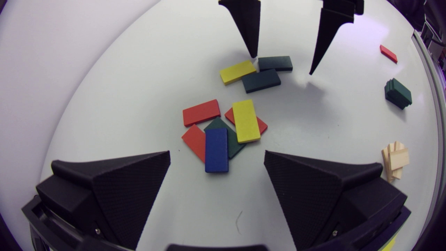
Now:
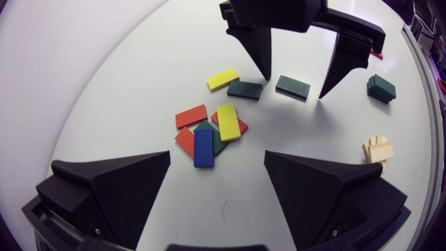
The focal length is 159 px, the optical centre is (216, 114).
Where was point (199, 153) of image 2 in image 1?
[212, 156]
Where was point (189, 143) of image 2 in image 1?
[199, 144]
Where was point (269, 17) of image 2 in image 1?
moved
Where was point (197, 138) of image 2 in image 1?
[209, 138]
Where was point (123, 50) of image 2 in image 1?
[125, 40]
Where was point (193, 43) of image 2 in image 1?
[202, 32]
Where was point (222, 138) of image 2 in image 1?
[239, 140]
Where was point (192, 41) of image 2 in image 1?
[201, 31]
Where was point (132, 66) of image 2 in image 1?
[134, 56]
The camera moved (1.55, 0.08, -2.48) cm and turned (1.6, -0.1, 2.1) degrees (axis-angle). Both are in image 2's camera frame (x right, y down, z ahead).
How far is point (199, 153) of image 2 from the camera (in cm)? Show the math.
In image 1: (212, 156)
Lens distortion: small
Corrected for the turn = (212, 156) rotated by (-1.6, 0.1, -2.1) degrees = (214, 161)
Shift in x = 214 - 199 = 15 px
Pixels from centre = 214 - 216 = -2 px
Depth = (focal length * move right - pixels from centre * move ahead) / shift = (159 * 1.55 - (-2) * (-2.48)) / 15 = (246.45 - 4.96) / 15 = 241.49 / 15 = 16.1 cm
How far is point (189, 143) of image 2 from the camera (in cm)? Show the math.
In image 1: (199, 144)
Lens distortion: small
Corrected for the turn = (199, 144) rotated by (-1.6, 0.1, -2.1) degrees = (200, 149)
Shift in x = 200 - 189 = 11 px
Pixels from centre = 200 - 216 = -16 px
Depth = (focal length * move right - pixels from centre * move ahead) / shift = (159 * 1.55 - (-16) * (-2.48)) / 11 = (246.45 - 39.68) / 11 = 206.77 / 11 = 18.8 cm
